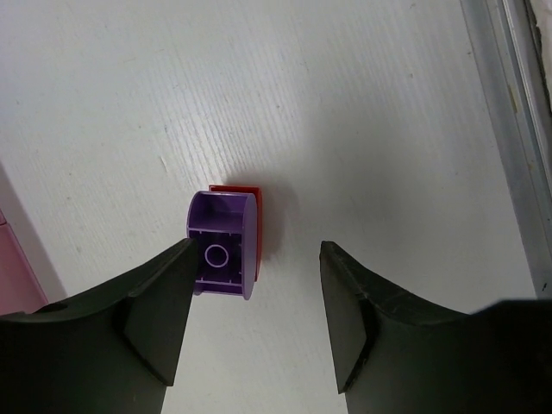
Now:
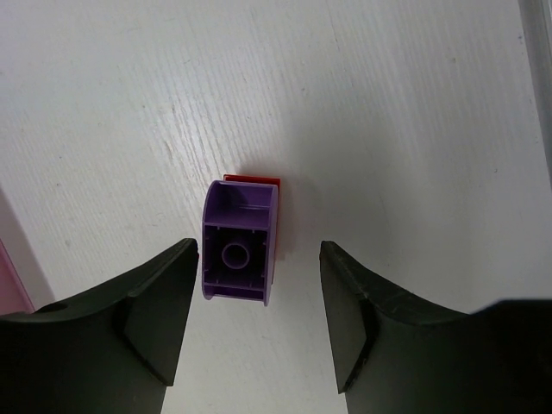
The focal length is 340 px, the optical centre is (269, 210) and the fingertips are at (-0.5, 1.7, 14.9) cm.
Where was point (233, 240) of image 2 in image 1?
[214, 242]
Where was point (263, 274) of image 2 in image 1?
[240, 271]
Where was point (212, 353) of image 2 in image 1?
[208, 345]
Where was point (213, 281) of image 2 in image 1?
[199, 278]
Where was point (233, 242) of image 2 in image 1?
[214, 244]
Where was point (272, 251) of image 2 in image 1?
[251, 251]
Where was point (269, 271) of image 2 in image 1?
[246, 268]
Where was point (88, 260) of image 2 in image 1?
[96, 264]
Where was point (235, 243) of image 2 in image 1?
[216, 245]
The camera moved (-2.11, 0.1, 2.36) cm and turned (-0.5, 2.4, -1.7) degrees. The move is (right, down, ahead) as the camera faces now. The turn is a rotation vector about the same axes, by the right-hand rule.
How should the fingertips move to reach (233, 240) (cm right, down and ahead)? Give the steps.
Same point in image 1: (214, 242)
Lens distortion: small
Corrected for the turn = (214, 242) rotated by (0.5, -2.4, 1.7) degrees = (198, 237)
Parallax in x = 198 - 233 = -35 px
Pixels from centre = 198 - 269 = -71 px
Depth = (focal length · move right - pixels from centre · move ahead) / parallax = (340 · (-2.11) - (-71) · 2.36) / (-35) = (-717.4 - (-167.56)) / (-35) = -549.84 / (-35) = 15.7 cm
Right of the camera = (x - centre x) · depth / focal length = (233 - 269) · 15.7 / 340 = -1.7 cm
Down from the camera = (y - centre y) · depth / focal length = (240 - 210) · 15.7 / 340 = 1.4 cm
Offset = (right, down, depth) - fingertips = (-1.7, 1.4, 15.7) - (-0.5, 1.7, 14.9) = (-1.2, -0.3, 0.8) cm
Would the fingertips close on that exact spot? maybe
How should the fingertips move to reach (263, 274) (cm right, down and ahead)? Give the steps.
Same point in image 1: (240, 271)
Lens distortion: small
Corrected for the turn = (240, 271) rotated by (0.5, -2.4, 1.7) degrees = (224, 267)
Parallax in x = 224 - 263 = -39 px
Pixels from centre = 224 - 269 = -45 px
Depth = (focal length · move right - pixels from centre · move ahead) / parallax = (340 · (-2.11) - (-45) · 2.36) / (-39) = (-717.4 - (-106.2)) / (-39) = -611.2 / (-39) = 15.7 cm
Right of the camera = (x - centre x) · depth / focal length = (263 - 269) · 15.7 / 340 = -0.3 cm
Down from the camera = (y - centre y) · depth / focal length = (274 - 210) · 15.7 / 340 = 3.0 cm
Offset = (right, down, depth) - fingertips = (-0.3, 3.0, 15.7) - (-0.5, 1.7, 14.9) = (0.2, 1.3, 0.8) cm
Would the fingertips close on that exact spot? maybe
